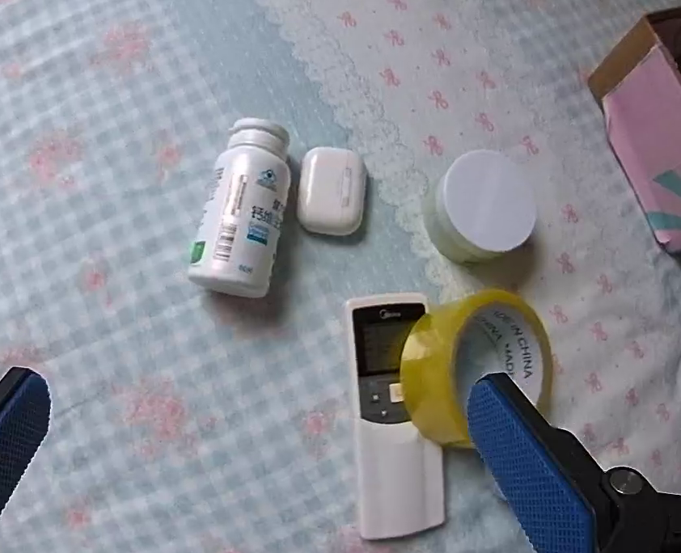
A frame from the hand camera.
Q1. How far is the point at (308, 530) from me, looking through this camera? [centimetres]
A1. 29.3 centimetres.

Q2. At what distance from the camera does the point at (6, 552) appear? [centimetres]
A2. 25.6 centimetres.

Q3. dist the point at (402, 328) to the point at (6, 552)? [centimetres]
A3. 32.2 centimetres.

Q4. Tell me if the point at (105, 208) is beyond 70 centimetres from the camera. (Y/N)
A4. N.

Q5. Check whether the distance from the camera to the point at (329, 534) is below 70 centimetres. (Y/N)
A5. Y.

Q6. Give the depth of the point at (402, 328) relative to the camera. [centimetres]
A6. 31.3 centimetres.

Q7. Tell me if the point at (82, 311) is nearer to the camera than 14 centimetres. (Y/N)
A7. N.

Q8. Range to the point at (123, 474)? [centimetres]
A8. 28.4 centimetres.

